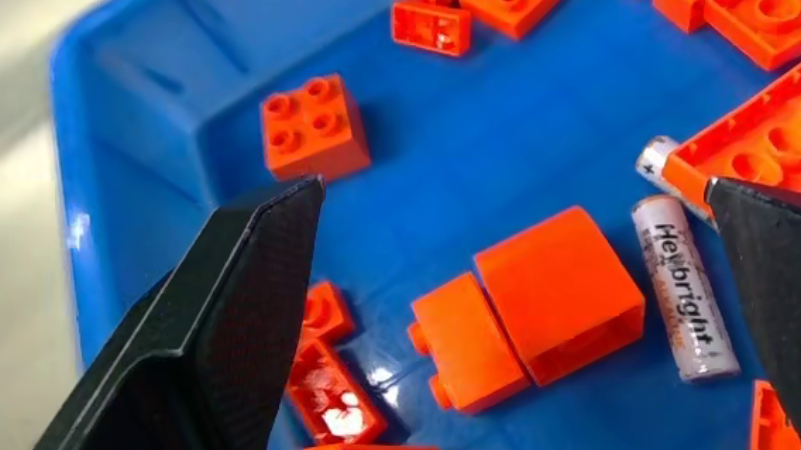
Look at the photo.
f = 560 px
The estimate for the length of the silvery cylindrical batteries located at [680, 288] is 1.9 inches.
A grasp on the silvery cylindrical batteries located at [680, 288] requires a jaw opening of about 0.5 inches.
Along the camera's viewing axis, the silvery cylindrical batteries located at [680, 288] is 5.7 inches out.
